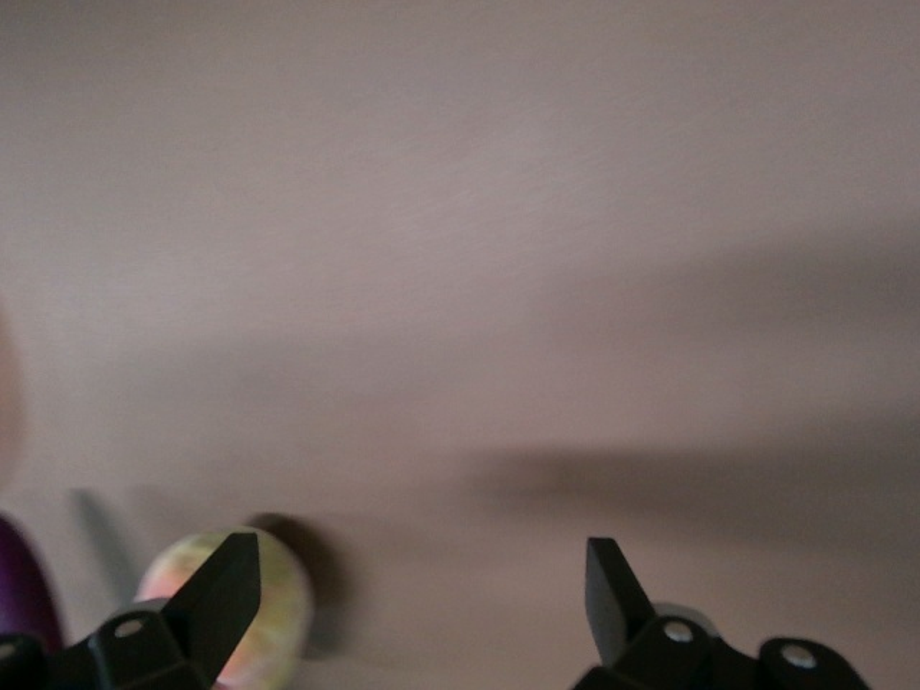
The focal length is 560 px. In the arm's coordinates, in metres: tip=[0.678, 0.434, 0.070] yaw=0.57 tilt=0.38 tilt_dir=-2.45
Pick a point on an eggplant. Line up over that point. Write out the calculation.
Eggplant: pixel (22, 598)
Where the gripper would land: (500, 464)
Gap right in the picture ≈ -0.253 m
Gap up in the picture ≈ -0.092 m
Picture right, in the arm's axes = (cos(yaw), sin(yaw)) = (cos(0.57), sin(0.57)) = (0.842, 0.540)
Picture up, in the arm's axes = (-sin(yaw), cos(yaw)) = (-0.540, 0.842)
Move = gap right × picture right + gap up × picture up = -0.253 × (0.842, 0.540) + (-0.092) × (-0.540, 0.842) = (-0.163, -0.214) m
Target = tip + move = (0.678, 0.434) + (-0.163, -0.214) = (0.515, 0.220) m
Distance to move = √((-0.163)² + (-0.214)²) = 0.269 m
Lined up to begin with (within 0.02 m)? 0.269 ≥ 0.02, so no
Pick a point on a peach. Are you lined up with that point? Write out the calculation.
Peach: pixel (283, 610)
Where the gripper would land: (500, 464)
Gap right in the picture ≈ -0.083 m
Gap up in the picture ≈ -0.062 m
Picture right, in the arm's axes = (cos(yaw), sin(yaw)) = (cos(0.57), sin(0.57)) = (0.842, 0.540)
Picture up, in the arm's axes = (-sin(yaw), cos(yaw)) = (-0.540, 0.842)
Move = gap right × picture right + gap up × picture up = -0.083 × (0.842, 0.540) + (-0.062) × (-0.540, 0.842) = (-0.036, -0.097) m
Target = tip + move = (0.678, 0.434) + (-0.036, -0.097) = (0.642, 0.337) m
Distance to move = √((-0.036)² + (-0.097)²) = 0.103 m
Lined up (within 0.02 m)? 0.103 ≥ 0.02, so no
